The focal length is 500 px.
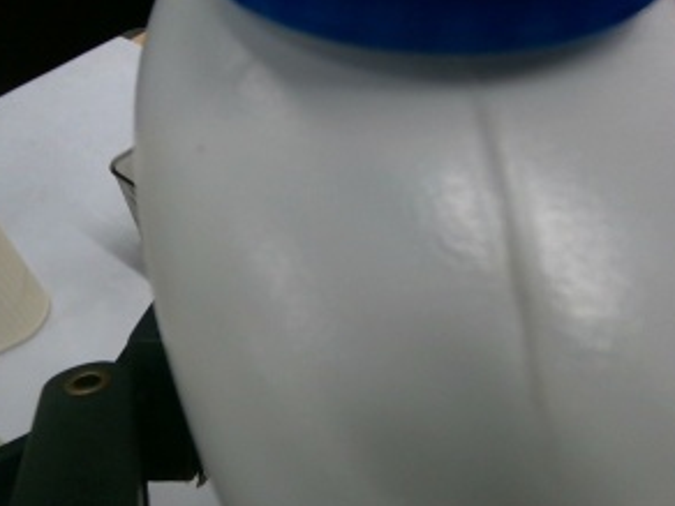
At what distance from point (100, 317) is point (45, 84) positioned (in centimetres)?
31.2

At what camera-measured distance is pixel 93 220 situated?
394mm

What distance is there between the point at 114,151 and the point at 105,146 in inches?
0.48

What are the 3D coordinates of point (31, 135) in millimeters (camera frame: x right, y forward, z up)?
(-288, 457, 111)

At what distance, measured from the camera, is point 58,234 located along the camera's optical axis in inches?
15.09

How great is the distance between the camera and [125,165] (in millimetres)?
329

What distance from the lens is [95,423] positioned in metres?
0.06

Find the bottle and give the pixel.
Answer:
(468, 283)

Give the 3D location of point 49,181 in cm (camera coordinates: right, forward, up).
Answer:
(-24.8, 41.9, 6.2)

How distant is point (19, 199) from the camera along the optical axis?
0.40m

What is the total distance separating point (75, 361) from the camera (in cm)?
31.8

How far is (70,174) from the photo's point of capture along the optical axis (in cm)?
42.6

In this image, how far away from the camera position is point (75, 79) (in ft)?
1.69
